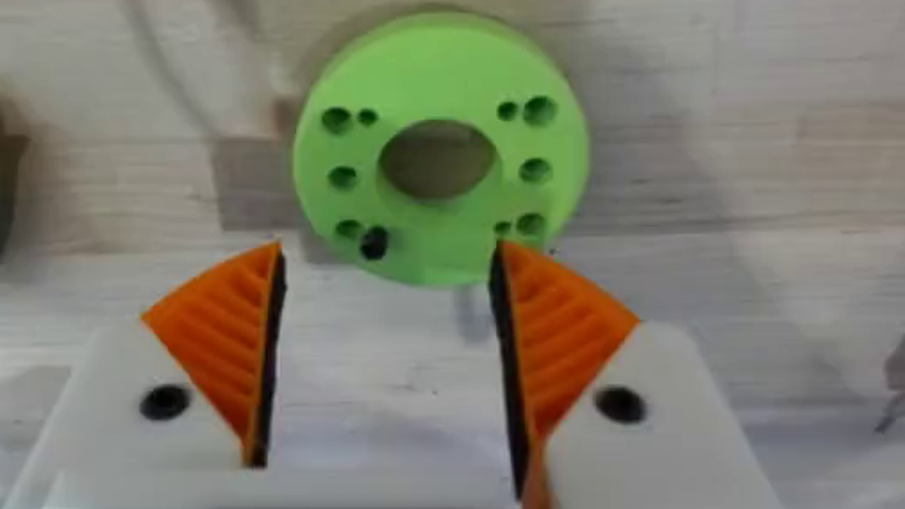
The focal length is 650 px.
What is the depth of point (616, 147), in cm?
21.1
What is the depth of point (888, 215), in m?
0.220
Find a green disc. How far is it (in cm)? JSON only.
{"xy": [445, 65], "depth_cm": 17.9}
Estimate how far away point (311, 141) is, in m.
0.194
